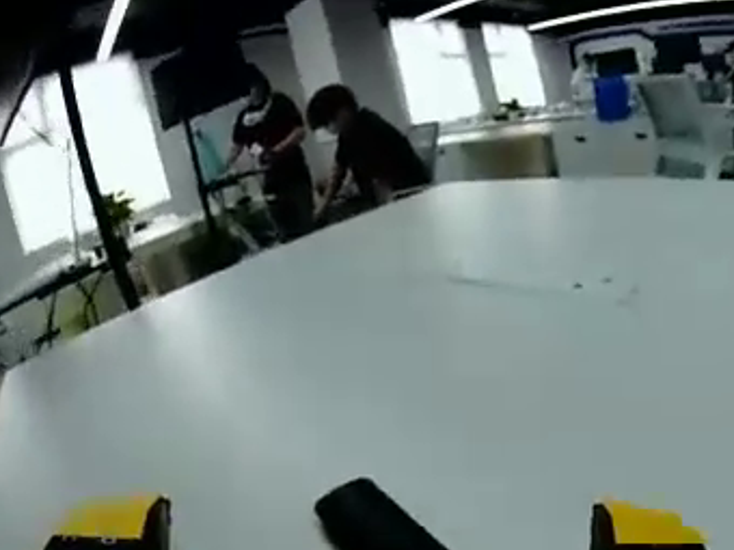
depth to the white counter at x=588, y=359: 306 millimetres.
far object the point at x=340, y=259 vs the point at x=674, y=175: The point at x=674, y=175.
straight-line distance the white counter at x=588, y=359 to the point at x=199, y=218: 2057 millimetres.
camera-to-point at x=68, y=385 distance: 489 millimetres.
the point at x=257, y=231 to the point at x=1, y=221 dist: 2674 millimetres.
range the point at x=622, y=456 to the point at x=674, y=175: 1962 millimetres.
